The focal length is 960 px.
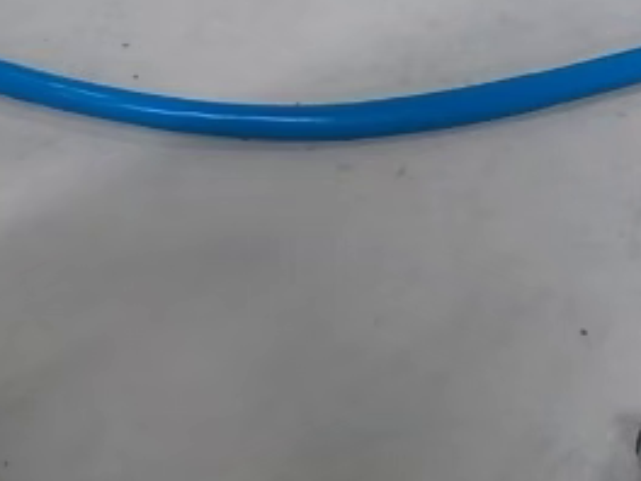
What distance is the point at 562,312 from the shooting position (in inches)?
4.82

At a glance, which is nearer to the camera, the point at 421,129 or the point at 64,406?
the point at 64,406

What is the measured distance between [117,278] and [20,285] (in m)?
0.013

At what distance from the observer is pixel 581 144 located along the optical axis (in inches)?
5.61

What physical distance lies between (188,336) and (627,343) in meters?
0.053

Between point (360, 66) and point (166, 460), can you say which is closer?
point (166, 460)

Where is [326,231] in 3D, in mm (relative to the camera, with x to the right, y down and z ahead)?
(1, -1, 129)

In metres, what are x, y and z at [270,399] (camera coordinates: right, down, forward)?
(-0.006, 0.018, 0.106)

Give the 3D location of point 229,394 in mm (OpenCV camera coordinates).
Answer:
(-10, 17, 106)

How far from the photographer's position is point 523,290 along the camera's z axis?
4.88 inches

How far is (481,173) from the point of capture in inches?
5.40

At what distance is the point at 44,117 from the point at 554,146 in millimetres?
74

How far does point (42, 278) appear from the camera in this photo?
12.2 centimetres

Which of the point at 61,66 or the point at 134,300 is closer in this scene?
the point at 134,300

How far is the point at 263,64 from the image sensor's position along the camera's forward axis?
0.153 metres

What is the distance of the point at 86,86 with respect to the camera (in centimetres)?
14.2

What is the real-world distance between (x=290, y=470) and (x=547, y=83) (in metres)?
0.075

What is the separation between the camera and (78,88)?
0.141 metres

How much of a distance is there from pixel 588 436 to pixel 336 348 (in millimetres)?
29

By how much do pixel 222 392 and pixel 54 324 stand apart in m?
0.022

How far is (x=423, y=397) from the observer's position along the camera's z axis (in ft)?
0.357
